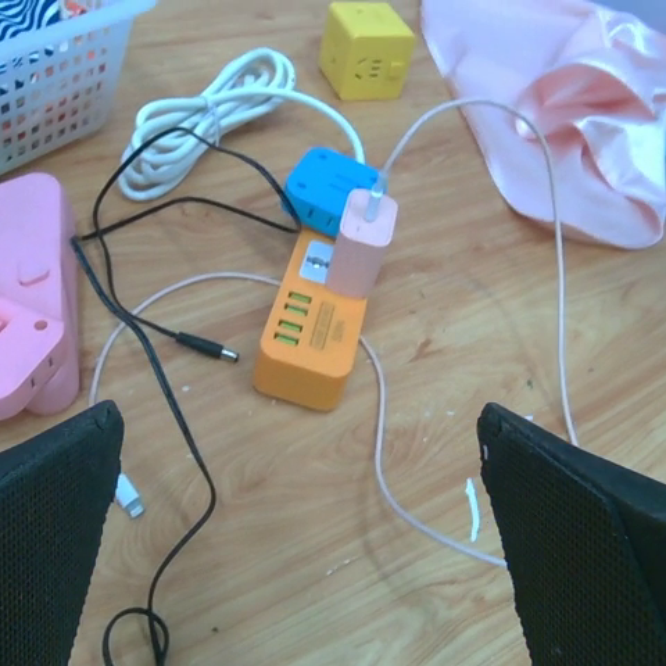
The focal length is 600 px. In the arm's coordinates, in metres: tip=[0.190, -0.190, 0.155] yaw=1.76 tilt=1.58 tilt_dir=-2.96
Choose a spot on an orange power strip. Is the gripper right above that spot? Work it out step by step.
Orange power strip: at (311, 333)
Going straight down, the gripper lands at: (249, 600)
Offset right in the image ≈ 0.020 m
Offset up in the image ≈ 0.122 m
Image right, in the arm's axes = (cos(yaw), sin(yaw)) = (cos(1.76), sin(1.76)) = (-0.188, 0.982)
Image up, in the arm's axes = (-sin(yaw), cos(yaw)) = (-0.982, -0.188)
Move = offset right · image right + offset up · image up = 0.020 · (-0.188, 0.982) + 0.122 · (-0.982, -0.188) = (-0.124, -0.003) m
Target = tip + move = (0.190, -0.190) + (-0.124, -0.003) = (0.066, -0.193) m
Distance to move = √((-0.124)² + (-0.003)²) = 0.124 m
Lined up (within 0.02 m)? 0.124 ≥ 0.02, so no
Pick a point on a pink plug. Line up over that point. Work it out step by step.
Pink plug: at (364, 235)
Going straight down, the gripper lands at: (249, 600)
Offset right in the image ≈ 0.041 m
Offset up in the image ≈ 0.156 m
Image right, in the arm's axes = (cos(yaw), sin(yaw)) = (cos(1.76), sin(1.76)) = (-0.188, 0.982)
Image up, in the arm's axes = (-sin(yaw), cos(yaw)) = (-0.982, -0.188)
Move = offset right · image right + offset up · image up = 0.041 · (-0.188, 0.982) + 0.156 · (-0.982, -0.188) = (-0.161, 0.011) m
Target = tip + move = (0.190, -0.190) + (-0.161, 0.011) = (0.029, -0.179) m
Distance to move = √((-0.161)² + 0.011²) = 0.161 m
Lined up already (within 0.02 m)? 0.161 ≥ 0.02, so no
